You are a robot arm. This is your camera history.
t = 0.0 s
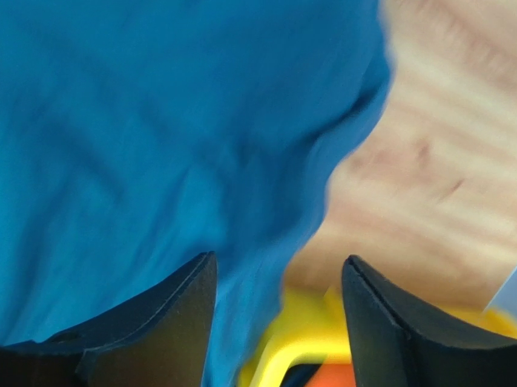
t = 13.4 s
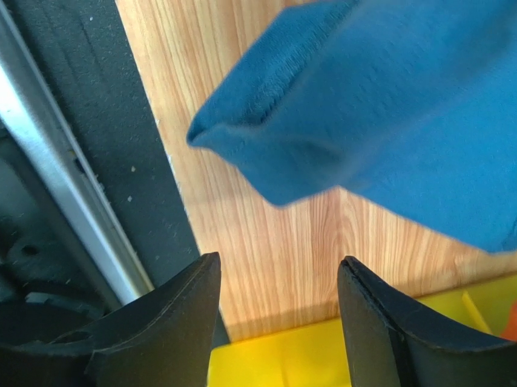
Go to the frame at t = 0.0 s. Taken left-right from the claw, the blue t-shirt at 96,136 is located 0.085 m left.
